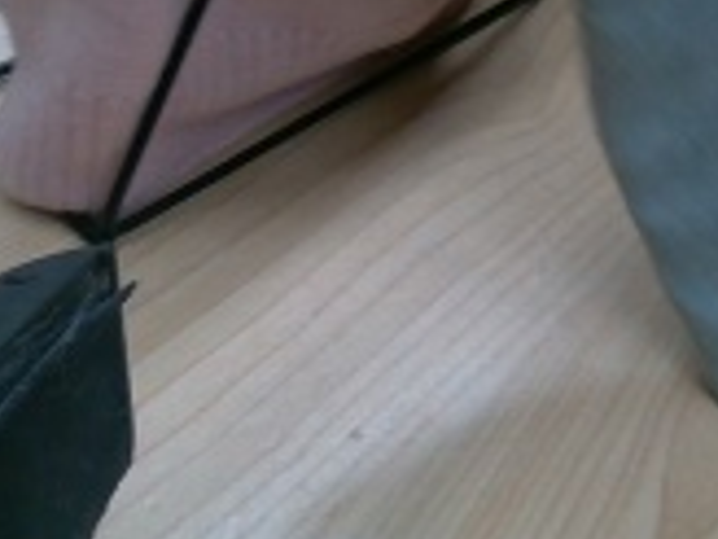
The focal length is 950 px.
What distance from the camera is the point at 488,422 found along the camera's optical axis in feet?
0.70

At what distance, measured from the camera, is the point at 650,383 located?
8.94 inches

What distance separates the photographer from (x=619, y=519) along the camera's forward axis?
0.664 ft

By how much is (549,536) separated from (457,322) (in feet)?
0.18

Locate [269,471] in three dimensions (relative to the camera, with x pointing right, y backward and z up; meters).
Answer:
(-0.018, -0.197, -0.041)

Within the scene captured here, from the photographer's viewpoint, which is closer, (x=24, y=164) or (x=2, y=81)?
(x=24, y=164)

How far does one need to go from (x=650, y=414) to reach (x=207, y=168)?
0.12 m

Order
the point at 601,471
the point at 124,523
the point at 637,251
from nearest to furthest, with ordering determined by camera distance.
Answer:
the point at 124,523, the point at 601,471, the point at 637,251

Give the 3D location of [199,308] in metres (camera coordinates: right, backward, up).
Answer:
(-0.036, -0.220, -0.009)

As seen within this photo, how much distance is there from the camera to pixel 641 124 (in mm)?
194

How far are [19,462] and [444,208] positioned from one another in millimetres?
184

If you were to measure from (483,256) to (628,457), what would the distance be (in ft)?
0.21

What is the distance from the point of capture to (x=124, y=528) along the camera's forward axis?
18.5cm

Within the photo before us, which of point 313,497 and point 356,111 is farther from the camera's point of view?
point 356,111

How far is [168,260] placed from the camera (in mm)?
227

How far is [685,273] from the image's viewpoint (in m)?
0.21

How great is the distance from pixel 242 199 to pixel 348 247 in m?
0.03

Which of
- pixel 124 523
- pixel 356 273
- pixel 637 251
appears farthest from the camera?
pixel 637 251

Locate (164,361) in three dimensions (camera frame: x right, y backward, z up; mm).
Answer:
(-42, -210, -20)

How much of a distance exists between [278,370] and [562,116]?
12.9 centimetres

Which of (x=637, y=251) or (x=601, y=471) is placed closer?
(x=601, y=471)

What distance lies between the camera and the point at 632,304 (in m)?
0.24

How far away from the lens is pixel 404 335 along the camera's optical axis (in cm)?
22.4
